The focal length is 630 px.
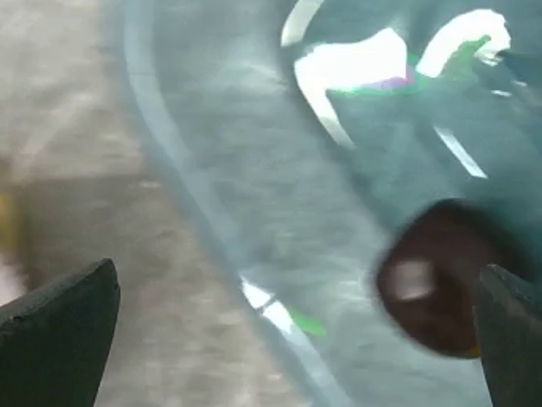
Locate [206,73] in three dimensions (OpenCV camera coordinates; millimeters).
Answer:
(-36, -73, 352)

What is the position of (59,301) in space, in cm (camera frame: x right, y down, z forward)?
(-4.0, 1.9, 12.2)

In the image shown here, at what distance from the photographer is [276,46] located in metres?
0.33

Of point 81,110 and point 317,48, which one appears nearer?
point 317,48

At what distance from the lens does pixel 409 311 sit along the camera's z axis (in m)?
0.25

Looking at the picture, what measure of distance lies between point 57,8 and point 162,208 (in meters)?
0.15

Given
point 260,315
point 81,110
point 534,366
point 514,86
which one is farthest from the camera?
point 81,110

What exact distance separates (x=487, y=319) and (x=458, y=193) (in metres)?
0.15

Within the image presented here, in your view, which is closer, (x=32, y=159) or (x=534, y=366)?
(x=534, y=366)

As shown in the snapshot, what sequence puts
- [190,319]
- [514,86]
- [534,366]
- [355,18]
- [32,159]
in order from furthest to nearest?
[32,159]
[190,319]
[355,18]
[514,86]
[534,366]

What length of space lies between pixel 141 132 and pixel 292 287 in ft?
0.44

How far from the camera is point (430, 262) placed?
24.1 cm

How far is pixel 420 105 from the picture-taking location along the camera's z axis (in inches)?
11.33

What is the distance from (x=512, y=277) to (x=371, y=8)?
19.9cm

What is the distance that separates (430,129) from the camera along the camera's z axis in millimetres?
287

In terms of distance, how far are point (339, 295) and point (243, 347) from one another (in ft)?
0.25

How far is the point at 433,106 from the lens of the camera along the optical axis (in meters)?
0.28

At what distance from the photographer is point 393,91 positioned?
0.965ft

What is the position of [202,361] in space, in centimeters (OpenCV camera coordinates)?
(-4.2, 9.7, 38.5)

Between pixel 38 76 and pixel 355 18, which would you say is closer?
pixel 355 18

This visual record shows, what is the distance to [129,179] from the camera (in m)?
0.40

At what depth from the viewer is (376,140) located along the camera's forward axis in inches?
11.91

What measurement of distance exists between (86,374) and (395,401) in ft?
0.72
